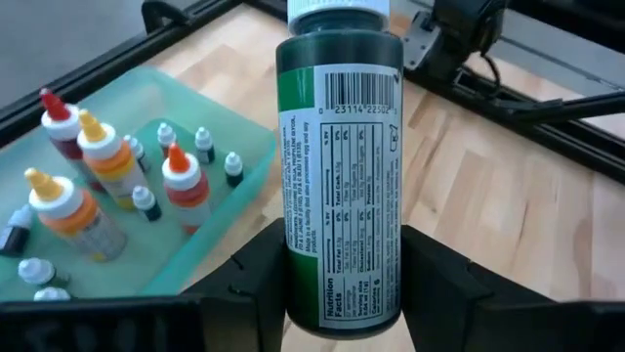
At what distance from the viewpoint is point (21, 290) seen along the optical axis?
26.7 centimetres

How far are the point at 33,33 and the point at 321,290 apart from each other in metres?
2.28

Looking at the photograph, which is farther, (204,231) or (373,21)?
(204,231)

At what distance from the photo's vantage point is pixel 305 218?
0.08 metres

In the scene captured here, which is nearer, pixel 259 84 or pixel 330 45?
pixel 330 45

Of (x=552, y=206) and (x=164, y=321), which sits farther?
(x=552, y=206)

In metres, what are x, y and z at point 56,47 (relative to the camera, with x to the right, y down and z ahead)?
(-1.331, -0.675, 1.608)

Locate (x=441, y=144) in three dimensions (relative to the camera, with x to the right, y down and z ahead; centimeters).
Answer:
(17.9, -4.9, 44.5)

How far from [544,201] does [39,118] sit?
62.9cm

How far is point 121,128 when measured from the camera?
0.36m

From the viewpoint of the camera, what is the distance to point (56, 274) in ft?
0.88

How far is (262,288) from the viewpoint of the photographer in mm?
67

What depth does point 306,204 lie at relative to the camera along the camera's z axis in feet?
0.27

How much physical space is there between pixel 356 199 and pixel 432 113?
1.470 feet

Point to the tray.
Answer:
[210, 211]

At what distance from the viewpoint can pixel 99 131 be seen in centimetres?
24.6

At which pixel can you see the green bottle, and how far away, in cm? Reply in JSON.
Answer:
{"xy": [339, 176], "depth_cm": 7.7}

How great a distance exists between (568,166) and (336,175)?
20.84 inches

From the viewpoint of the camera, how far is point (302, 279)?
3.31 inches
